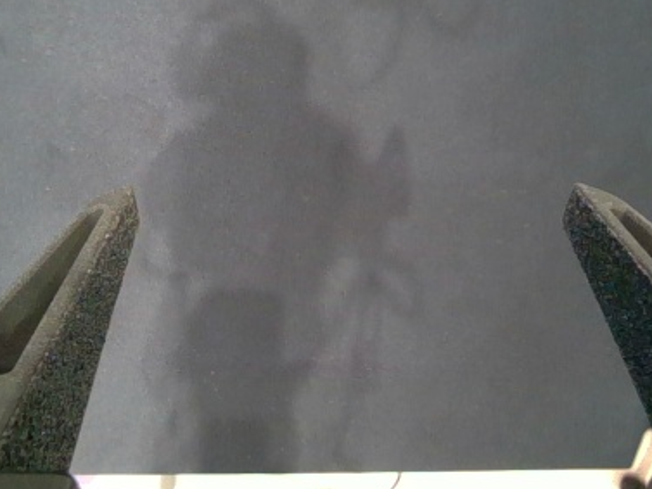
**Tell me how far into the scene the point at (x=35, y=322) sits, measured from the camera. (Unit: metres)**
0.088

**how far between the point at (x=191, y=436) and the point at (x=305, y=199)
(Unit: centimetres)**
15.6

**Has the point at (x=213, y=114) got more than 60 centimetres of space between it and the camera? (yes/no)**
no

